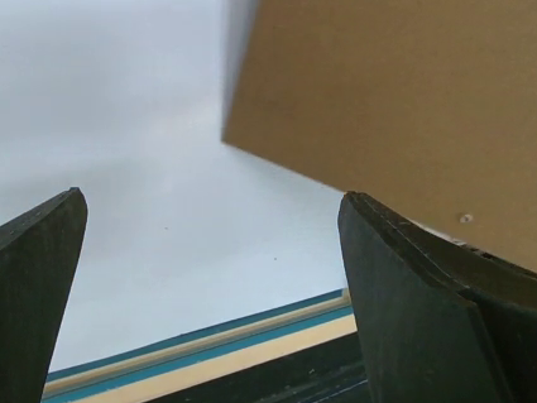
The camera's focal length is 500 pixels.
In the left-right direction, how far is the blue strip at column 85, row 392 from the fingers?
7.2 centimetres to the left.

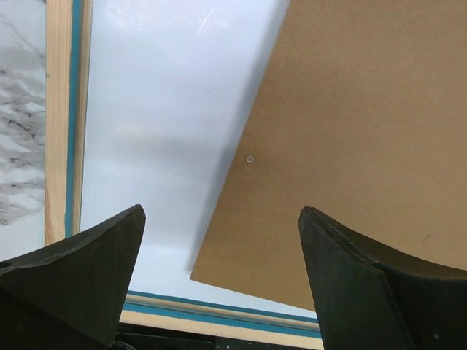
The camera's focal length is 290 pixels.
In the left-right direction, how far is the blue strip at column 75, row 41 from the fingers?
9.3 centimetres to the left.

